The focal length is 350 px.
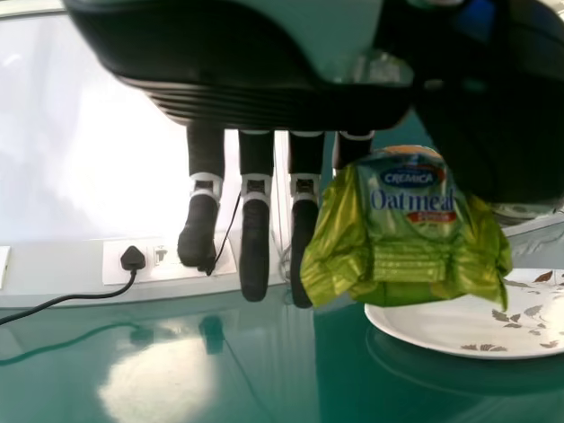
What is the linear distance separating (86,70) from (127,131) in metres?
0.133

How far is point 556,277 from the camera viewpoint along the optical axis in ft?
1.007

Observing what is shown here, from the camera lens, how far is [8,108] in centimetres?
42.6

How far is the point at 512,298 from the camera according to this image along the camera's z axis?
28.8cm

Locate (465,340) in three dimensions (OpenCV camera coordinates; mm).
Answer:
(134, 97, 225)

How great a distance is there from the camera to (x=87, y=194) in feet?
1.515

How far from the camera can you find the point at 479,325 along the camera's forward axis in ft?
0.807

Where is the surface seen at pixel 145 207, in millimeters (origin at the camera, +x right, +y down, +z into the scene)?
(-201, -5, 492)

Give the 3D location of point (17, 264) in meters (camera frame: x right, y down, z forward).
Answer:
(-0.344, 0.072, 0.374)

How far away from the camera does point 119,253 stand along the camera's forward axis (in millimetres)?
431

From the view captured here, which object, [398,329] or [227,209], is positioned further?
[227,209]

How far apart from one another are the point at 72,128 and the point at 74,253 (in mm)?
194

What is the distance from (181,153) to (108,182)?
0.123 meters

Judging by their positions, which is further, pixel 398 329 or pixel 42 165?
pixel 42 165

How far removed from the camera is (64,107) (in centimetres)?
46.5

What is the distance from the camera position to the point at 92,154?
473 mm

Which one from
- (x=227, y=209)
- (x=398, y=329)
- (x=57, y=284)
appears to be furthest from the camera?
(x=227, y=209)

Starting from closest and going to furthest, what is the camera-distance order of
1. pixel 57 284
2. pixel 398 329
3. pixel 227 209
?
pixel 398 329, pixel 57 284, pixel 227 209

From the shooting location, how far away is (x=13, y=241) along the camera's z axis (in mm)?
400

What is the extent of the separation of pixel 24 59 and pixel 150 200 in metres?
0.329

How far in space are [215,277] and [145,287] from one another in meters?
0.093

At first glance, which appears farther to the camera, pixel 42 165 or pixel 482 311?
pixel 42 165

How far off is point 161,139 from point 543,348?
0.536 metres
